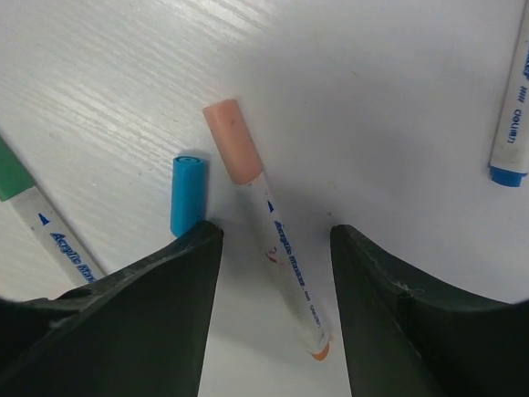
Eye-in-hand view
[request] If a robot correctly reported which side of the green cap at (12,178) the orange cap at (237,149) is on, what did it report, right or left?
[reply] Right
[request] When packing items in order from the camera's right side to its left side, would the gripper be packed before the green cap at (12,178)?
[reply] Yes
